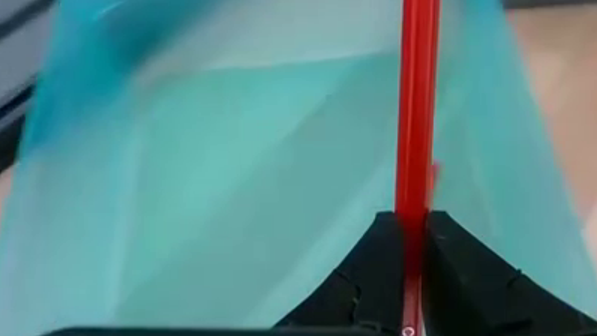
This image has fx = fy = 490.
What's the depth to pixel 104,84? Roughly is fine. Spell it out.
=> twenty-six centimetres
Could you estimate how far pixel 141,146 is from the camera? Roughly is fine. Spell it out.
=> twenty-six centimetres
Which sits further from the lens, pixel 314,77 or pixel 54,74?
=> pixel 314,77
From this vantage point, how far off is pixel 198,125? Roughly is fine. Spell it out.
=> twenty-six centimetres
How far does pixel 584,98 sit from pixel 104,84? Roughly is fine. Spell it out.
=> twenty-five centimetres
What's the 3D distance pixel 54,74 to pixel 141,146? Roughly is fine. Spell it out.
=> six centimetres
